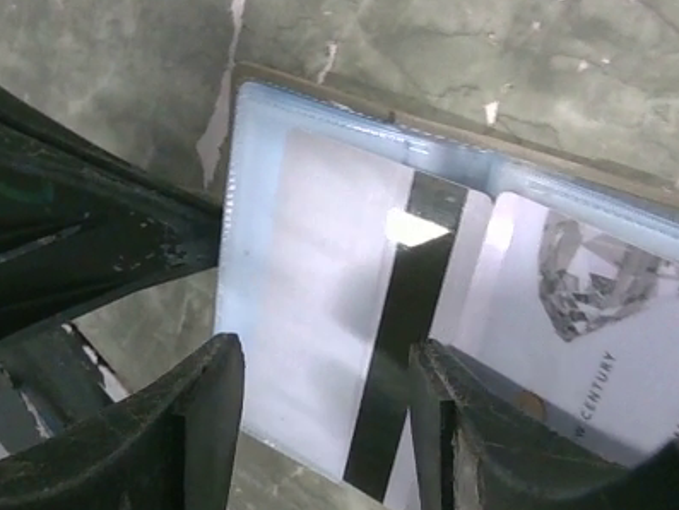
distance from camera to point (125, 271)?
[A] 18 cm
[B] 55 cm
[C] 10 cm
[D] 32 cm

[A]

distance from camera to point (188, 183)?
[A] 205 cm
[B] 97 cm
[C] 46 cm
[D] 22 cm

[D]

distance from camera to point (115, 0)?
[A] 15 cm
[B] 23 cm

[B]

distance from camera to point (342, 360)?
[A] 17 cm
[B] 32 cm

[A]

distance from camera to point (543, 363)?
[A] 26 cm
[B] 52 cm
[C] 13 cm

[C]

